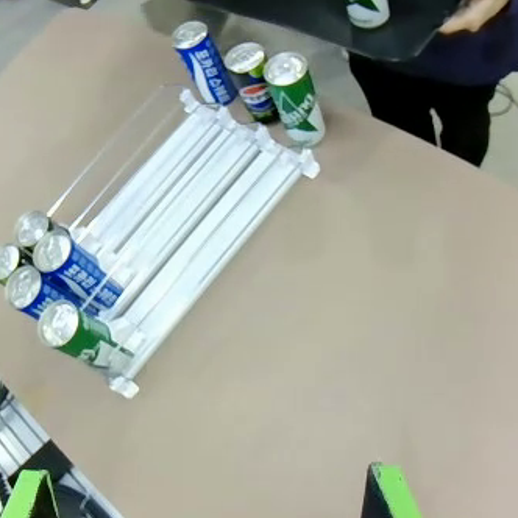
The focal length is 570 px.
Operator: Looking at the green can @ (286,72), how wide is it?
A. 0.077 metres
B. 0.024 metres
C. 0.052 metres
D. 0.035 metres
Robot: C
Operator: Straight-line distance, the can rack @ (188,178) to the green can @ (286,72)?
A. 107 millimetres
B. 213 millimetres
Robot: B
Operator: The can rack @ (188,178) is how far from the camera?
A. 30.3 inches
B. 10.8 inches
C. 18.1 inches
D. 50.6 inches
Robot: A
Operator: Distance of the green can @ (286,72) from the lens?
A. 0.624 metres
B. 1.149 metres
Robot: A
